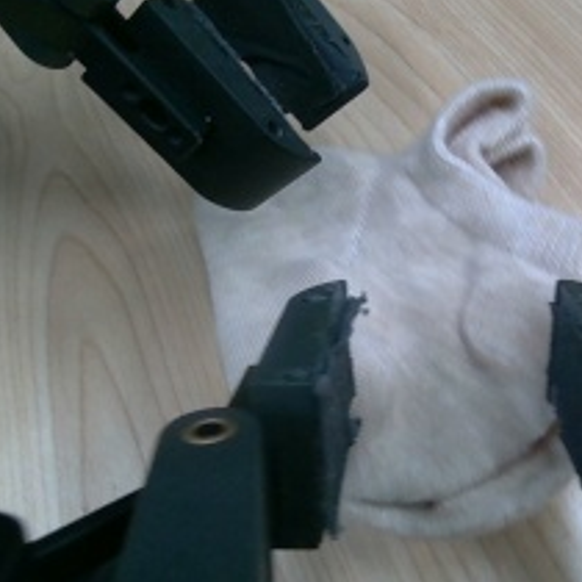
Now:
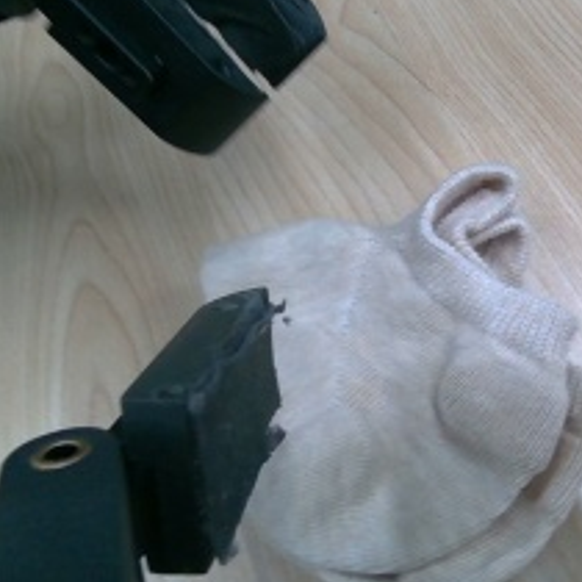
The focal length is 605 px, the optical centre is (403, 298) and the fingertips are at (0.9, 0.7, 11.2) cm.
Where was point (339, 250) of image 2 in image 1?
[342, 179]
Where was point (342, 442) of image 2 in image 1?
[363, 372]
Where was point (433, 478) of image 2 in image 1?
[464, 404]
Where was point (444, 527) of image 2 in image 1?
[481, 453]
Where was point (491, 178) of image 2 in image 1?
[501, 95]
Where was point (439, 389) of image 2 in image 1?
[463, 313]
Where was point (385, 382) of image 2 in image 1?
[401, 310]
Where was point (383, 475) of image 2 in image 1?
[409, 403]
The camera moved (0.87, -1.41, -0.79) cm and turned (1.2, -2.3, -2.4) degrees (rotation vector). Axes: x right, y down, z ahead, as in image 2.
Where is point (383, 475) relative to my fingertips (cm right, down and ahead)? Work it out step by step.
Same point in image 1: (409, 403)
Lens distortion: small
With the camera's turn undone = (409, 403) rotated by (-1.2, 2.3, 2.4) degrees = (429, 417)
Shift in y = 417 - 475 = -58 px
Pixels from centre = 417 - 298 = 119 px
Depth = (focal length · move down - pixels from centre · move ahead) / shift = (605 · (-1.41) - 119 · (-0.79)) / (-58) = (-853.05 - (-94.01)) / (-58) = -759.04 / (-58) = 13.1 cm
Right of the camera = (x - centre x) · depth / focal length = (383 - 403) · 13.1 / 605 = -0.4 cm
Down from the camera = (y - centre y) · depth / focal length = (475 - 298) · 13.1 / 605 = 3.8 cm
Offset = (right, down, depth) - fingertips = (-0.4, 3.8, 13.1) - (0.9, 0.7, 11.2) = (-1.3, 3.1, 1.9) cm
Between the fingers? no
